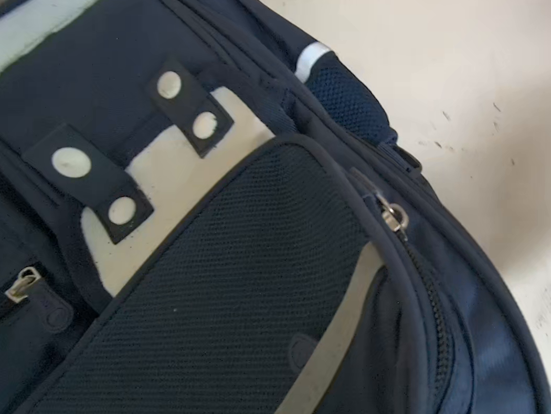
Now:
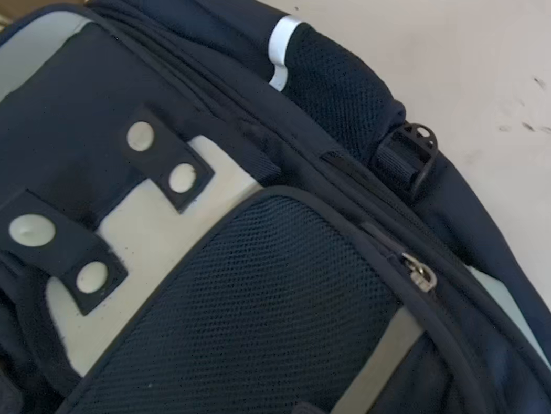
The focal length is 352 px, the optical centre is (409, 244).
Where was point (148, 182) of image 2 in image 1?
[174, 127]
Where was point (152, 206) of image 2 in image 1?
[176, 150]
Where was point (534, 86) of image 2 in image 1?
[442, 117]
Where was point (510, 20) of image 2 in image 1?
[427, 68]
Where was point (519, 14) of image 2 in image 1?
[433, 66]
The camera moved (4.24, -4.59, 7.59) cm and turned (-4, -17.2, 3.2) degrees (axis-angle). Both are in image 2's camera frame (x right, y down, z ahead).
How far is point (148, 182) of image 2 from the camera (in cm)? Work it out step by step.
Match in image 1: (174, 127)
Lens distortion: small, but non-square pixels can throw off triangulation
Depth by eye ≈ 15.9 cm
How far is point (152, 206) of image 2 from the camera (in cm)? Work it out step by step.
Match in image 1: (176, 150)
Lens distortion: small, but non-square pixels can throw off triangulation
Depth by eye ≈ 15.6 cm
